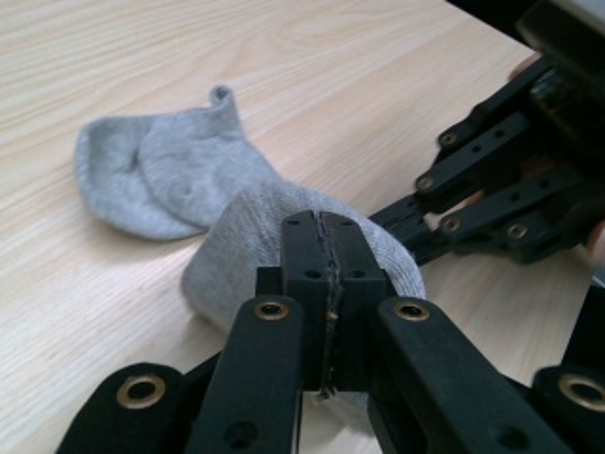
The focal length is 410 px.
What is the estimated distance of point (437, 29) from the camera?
38.5 centimetres

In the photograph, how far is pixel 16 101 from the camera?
0.206m

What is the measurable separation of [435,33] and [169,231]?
0.324 metres

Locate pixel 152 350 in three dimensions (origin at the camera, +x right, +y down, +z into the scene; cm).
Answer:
(-5.6, 4.6, 15.0)

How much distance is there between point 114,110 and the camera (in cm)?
22.0

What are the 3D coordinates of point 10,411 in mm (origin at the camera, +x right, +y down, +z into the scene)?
(-95, 60, 127)

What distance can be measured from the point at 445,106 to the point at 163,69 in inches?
7.84

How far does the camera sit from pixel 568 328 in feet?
0.682

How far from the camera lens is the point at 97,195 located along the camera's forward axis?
0.163 m

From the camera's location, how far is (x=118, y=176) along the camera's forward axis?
18.2cm

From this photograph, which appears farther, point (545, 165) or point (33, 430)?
point (545, 165)

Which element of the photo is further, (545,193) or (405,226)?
(405,226)

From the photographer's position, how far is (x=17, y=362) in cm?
13.6

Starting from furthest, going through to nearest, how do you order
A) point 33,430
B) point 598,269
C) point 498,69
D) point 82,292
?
point 498,69, point 598,269, point 82,292, point 33,430

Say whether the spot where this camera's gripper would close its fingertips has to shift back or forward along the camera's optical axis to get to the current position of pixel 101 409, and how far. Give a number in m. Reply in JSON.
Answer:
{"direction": "back", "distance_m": 0.062}

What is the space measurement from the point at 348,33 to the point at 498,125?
21.3 cm

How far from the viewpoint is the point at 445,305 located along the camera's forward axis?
0.197 metres

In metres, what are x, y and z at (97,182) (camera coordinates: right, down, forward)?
(-0.087, -0.019, 0.169)

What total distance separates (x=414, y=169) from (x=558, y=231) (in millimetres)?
117

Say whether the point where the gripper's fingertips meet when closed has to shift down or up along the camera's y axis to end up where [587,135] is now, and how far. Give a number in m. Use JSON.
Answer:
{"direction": "up", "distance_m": 0.039}

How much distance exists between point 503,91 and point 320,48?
176 mm

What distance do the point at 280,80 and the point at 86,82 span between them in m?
0.120

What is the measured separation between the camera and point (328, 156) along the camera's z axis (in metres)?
0.240

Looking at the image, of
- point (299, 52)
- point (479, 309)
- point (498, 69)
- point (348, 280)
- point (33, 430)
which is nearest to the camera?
point (348, 280)

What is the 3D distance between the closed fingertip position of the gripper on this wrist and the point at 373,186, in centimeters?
12.9

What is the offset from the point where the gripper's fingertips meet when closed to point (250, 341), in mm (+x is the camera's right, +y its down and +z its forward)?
(-12, 10, -51)

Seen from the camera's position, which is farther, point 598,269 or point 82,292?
point 598,269
